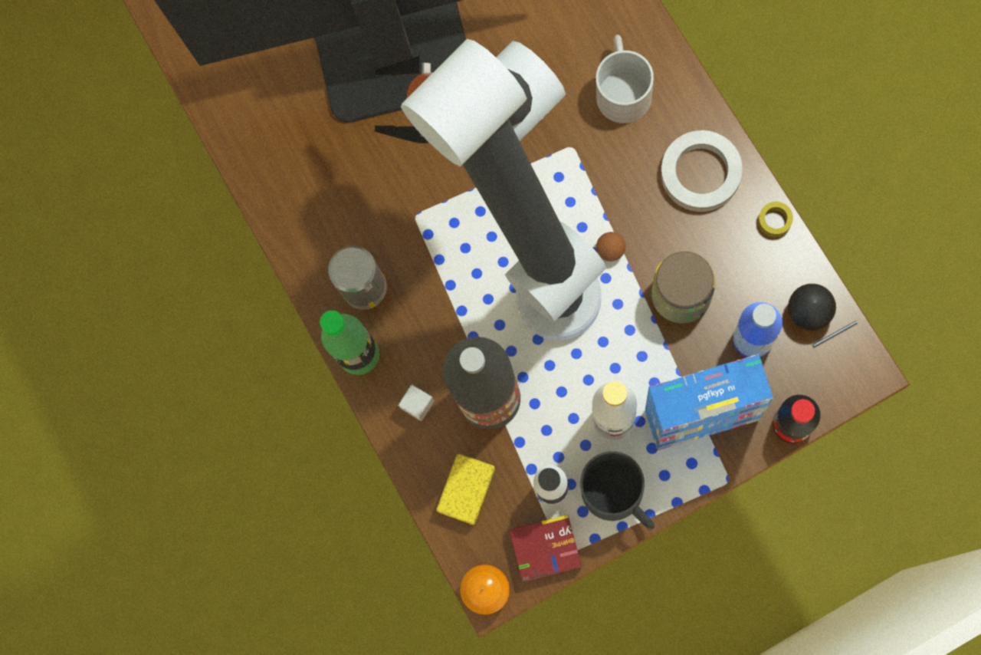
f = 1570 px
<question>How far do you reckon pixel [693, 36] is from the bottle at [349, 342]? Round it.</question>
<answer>It comes to 1.4 meters.</answer>
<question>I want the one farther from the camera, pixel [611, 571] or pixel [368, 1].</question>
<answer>Looks like pixel [611, 571].</answer>
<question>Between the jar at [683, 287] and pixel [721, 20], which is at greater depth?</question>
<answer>Pixel [721, 20] is farther.</answer>
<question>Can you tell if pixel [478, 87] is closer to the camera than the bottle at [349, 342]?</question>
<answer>yes</answer>
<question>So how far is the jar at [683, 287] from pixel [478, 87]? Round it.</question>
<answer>Just about 0.6 meters.</answer>
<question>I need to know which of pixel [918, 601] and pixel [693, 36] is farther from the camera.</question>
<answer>The farther one is pixel [693, 36].</answer>
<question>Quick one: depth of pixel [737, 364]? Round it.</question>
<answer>Close to 2.0 meters.</answer>
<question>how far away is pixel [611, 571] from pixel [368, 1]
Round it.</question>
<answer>roughly 1.4 meters</answer>
